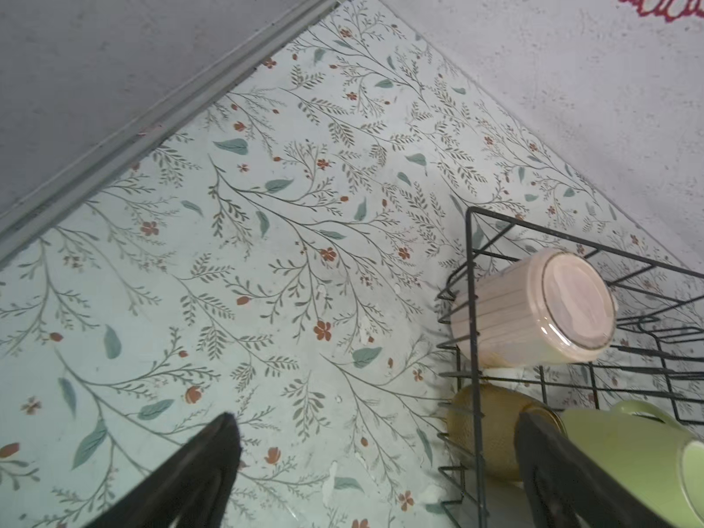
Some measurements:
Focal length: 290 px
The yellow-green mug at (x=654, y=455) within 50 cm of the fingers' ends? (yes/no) Yes.
